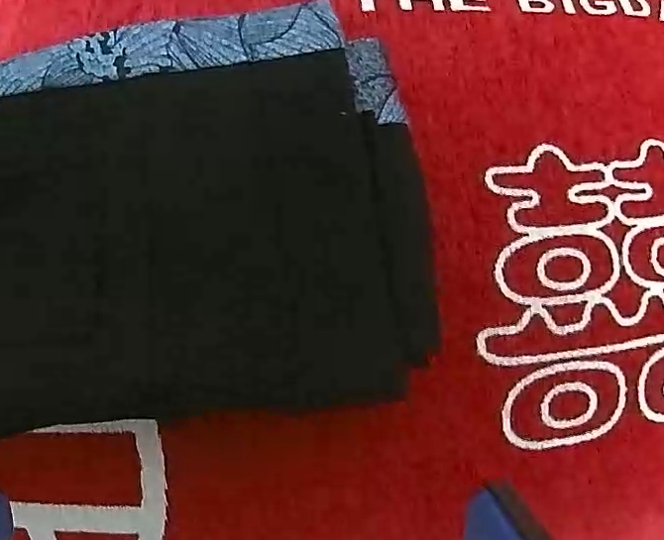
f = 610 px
### Can you tell how far pixel (265,138) is from the camera?
Options: 10 inches | 16 inches | 24 inches
10 inches

### Say which is nearer to the lens: pixel (288,275) or pixel (472,87).
Options: pixel (472,87) | pixel (288,275)
pixel (288,275)

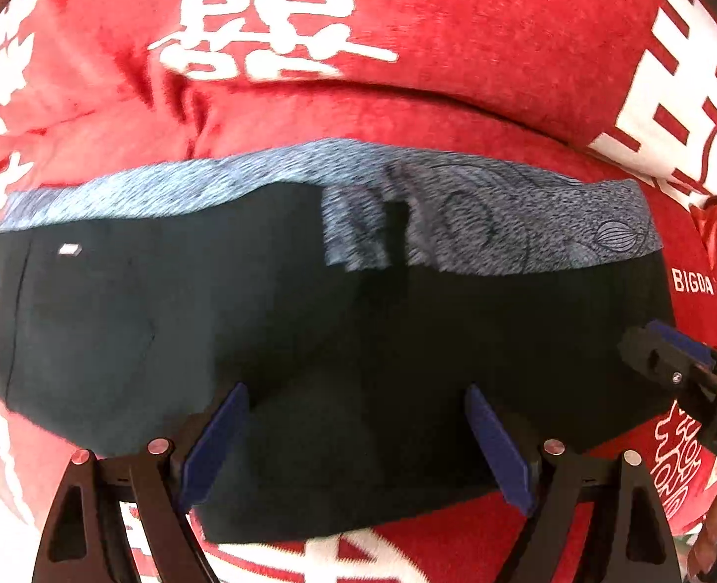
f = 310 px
### Can you tell how far pixel (289,154) is from the camera?
Options: 10 inches | 6 inches
6 inches

### Say which is nearer to the lens: pixel (315,339) or pixel (132,216).
Options: pixel (315,339) | pixel (132,216)
pixel (315,339)

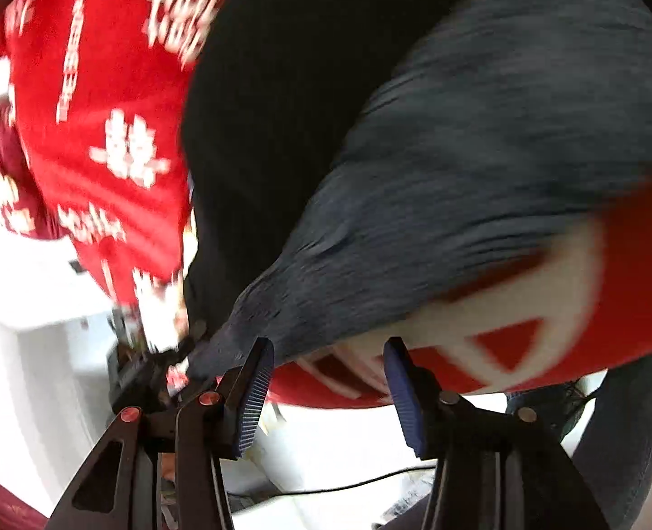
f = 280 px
### Can you tell how far pixel (133,208) is from the camera?
Options: 54 inches | 82 inches | 36 inches | 24 inches
24 inches

### Say which is nearer to the lens: pixel (163,268) or pixel (195,311).
Options: pixel (195,311) | pixel (163,268)
pixel (195,311)

